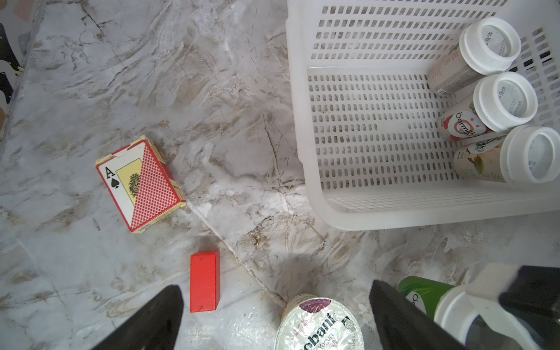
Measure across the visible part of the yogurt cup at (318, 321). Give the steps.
Real span ≈ 8.0 cm
Endpoints: (281, 321), (357, 321)
Apparent span = 357 - 281 = 76 px
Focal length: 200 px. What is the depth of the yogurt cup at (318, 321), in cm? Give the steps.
Distance = focal length × real span / apparent span = 200 × 8.0 / 76 = 21.1 cm
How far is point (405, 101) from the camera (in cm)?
30.8
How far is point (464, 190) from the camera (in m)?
0.276
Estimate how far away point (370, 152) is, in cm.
28.8
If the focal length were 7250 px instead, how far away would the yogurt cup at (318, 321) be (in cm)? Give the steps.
Distance = focal length × real span / apparent span = 7250 × 8.0 / 76 = 763.2 cm
